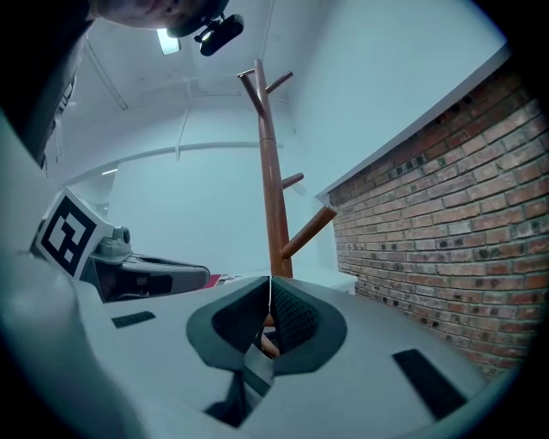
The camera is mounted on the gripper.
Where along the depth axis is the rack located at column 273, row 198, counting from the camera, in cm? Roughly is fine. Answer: 20 centimetres
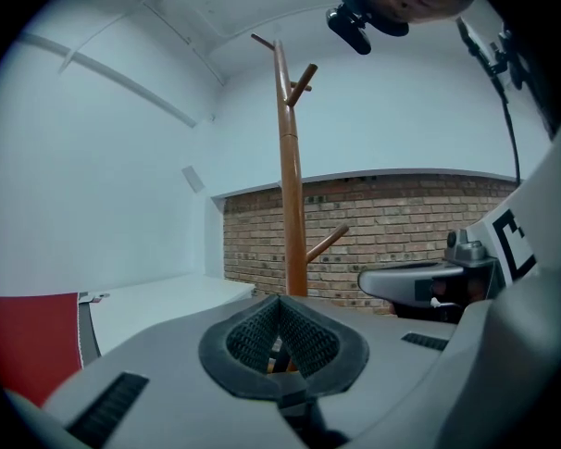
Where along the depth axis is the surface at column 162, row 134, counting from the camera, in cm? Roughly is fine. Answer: 78 centimetres
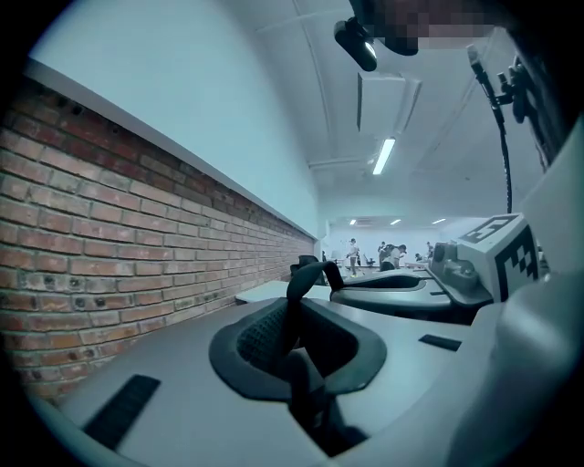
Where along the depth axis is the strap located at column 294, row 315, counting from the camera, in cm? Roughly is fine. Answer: 10 centimetres
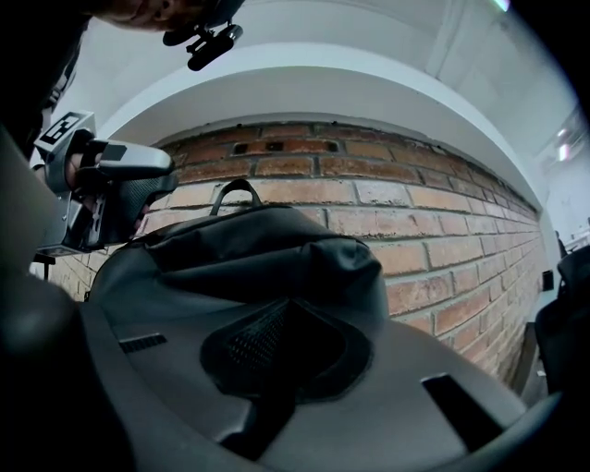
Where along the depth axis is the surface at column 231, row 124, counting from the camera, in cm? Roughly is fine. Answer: 28 centimetres
